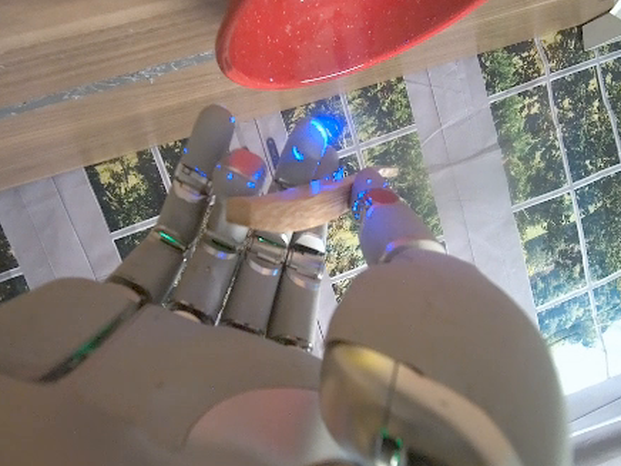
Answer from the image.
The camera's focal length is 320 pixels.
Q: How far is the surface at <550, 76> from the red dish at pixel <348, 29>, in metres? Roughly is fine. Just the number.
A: 0.62
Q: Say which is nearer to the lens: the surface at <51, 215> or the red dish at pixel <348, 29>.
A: red dish at pixel <348, 29>
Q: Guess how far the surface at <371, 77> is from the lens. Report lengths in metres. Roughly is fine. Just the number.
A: 0.53
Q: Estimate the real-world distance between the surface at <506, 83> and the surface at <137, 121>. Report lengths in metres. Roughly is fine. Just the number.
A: 0.64
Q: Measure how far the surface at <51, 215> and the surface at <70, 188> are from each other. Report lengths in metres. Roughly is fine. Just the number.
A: 0.05
